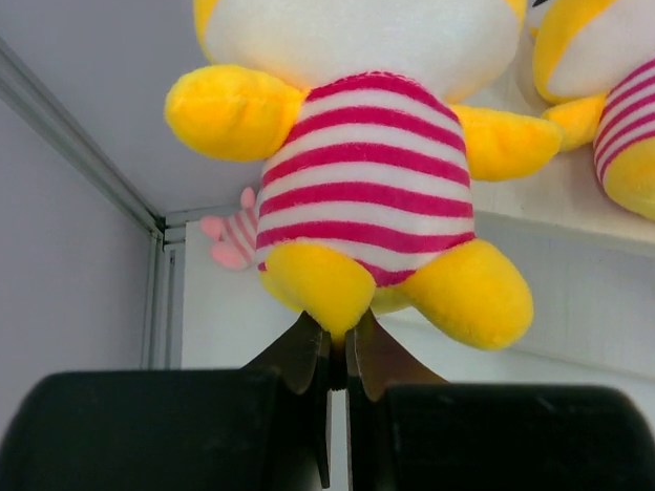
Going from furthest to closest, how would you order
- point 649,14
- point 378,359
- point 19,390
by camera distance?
point 19,390 → point 649,14 → point 378,359

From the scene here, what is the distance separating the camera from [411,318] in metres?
0.553

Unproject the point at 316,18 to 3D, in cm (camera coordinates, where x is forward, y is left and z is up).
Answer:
(11.8, 0.3, 6.6)

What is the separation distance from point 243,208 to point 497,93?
43.5cm

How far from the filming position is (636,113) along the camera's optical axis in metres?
0.214

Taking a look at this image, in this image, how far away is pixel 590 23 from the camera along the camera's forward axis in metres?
0.232

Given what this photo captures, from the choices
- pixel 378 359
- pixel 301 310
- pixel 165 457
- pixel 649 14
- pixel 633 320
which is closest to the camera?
pixel 165 457

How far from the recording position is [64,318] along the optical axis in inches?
18.53

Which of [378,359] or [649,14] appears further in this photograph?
[649,14]

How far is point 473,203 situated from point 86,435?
257 mm

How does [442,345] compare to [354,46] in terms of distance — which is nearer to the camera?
[354,46]

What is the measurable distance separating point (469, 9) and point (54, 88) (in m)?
0.493

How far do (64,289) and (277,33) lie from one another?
473 mm

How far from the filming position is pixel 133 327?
2.007ft

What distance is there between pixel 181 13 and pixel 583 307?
1.840 ft

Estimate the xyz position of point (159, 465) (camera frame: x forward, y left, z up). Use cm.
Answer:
(3.0, 1.2, -1.6)

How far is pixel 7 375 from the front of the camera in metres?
0.385

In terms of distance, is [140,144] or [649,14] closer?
[649,14]

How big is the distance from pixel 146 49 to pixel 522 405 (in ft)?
1.614

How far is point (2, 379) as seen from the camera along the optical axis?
0.380 metres

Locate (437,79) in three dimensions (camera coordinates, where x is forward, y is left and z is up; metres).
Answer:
(0.131, -0.035, 0.053)

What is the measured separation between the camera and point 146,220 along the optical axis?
2.230 feet

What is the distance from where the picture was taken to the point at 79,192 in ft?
1.735
